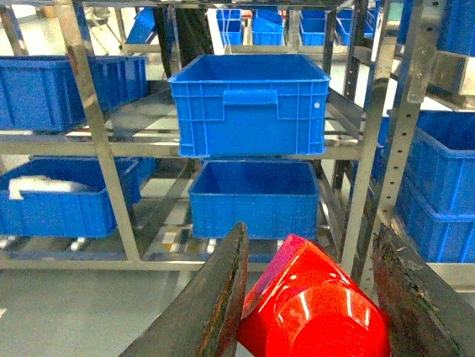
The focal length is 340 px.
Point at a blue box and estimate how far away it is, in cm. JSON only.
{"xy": [271, 196], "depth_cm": 107.2}
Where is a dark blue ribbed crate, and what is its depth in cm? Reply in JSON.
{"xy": [82, 213], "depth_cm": 109.2}
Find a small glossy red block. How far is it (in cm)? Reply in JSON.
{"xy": [305, 310], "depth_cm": 7.3}
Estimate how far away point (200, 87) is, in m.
0.656
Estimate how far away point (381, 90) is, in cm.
76.0
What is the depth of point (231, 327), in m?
0.073
